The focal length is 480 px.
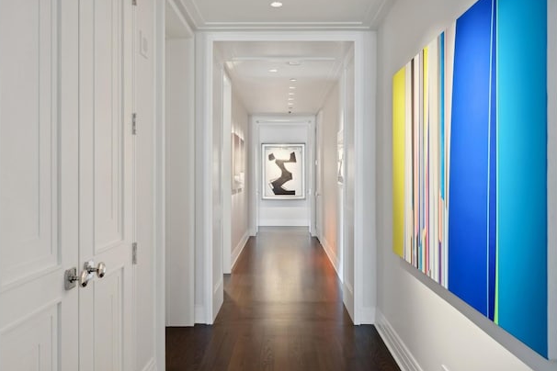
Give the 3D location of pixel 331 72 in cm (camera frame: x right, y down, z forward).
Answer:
(63, -136, 570)

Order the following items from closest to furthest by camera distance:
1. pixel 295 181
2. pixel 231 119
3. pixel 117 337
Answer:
pixel 117 337 < pixel 231 119 < pixel 295 181

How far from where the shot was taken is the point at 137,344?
2570mm

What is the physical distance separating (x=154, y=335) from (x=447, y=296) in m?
1.71

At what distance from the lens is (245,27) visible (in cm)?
399

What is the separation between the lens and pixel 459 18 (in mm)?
2032

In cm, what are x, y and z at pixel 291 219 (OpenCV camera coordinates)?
(34, 87, 1206)

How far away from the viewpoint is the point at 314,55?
4.81 metres

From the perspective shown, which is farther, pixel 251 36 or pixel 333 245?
pixel 333 245

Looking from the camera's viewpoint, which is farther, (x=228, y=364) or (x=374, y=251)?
(x=374, y=251)

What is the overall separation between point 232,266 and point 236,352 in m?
3.21

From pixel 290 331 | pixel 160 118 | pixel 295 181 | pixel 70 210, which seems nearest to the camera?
pixel 70 210

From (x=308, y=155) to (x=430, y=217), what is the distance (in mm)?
9119

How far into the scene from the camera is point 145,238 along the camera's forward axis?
272cm

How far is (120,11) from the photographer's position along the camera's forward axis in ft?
7.37

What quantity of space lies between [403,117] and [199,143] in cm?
182

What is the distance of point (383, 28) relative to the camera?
376 cm

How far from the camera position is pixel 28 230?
143cm

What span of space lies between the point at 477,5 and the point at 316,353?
2508 millimetres

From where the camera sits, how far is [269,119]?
1041 centimetres

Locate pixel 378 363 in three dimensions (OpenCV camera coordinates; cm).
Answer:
(67, 120, 322)

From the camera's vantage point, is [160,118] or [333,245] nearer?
[160,118]

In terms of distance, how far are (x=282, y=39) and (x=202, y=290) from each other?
7.40ft
